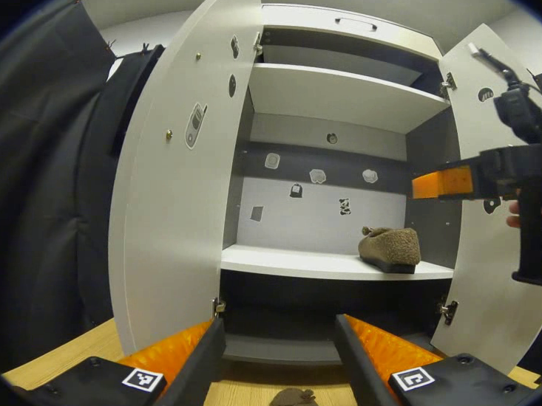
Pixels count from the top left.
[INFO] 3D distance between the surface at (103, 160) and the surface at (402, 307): 1203 millimetres
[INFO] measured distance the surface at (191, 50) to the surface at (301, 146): 534 millimetres
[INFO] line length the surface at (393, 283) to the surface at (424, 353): 639 millimetres
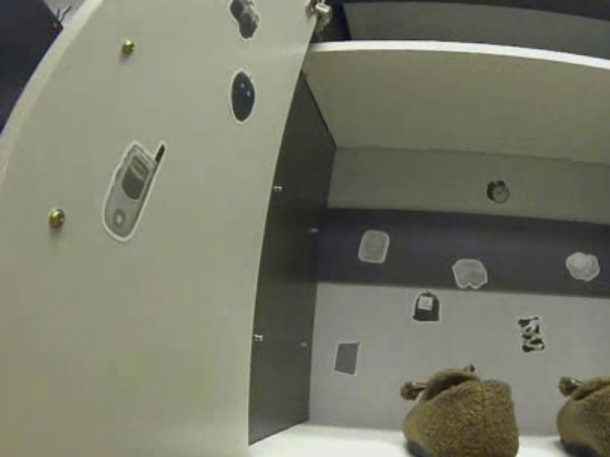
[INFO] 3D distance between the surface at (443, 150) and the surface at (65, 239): 581 millimetres
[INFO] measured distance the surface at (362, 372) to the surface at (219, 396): 350 millimetres
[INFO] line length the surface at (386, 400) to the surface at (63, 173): 551 millimetres
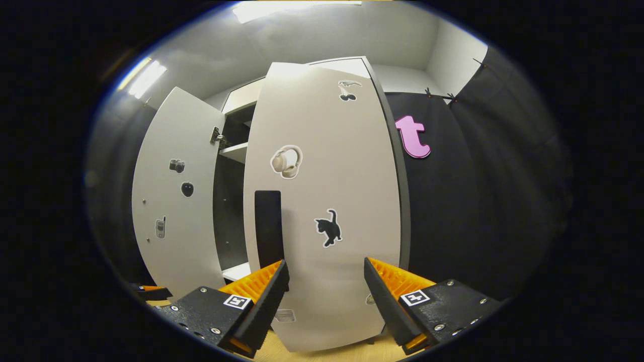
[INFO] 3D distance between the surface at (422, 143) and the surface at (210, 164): 911 millimetres
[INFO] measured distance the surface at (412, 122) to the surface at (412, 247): 719 millimetres
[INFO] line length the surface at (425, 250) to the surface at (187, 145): 995 millimetres
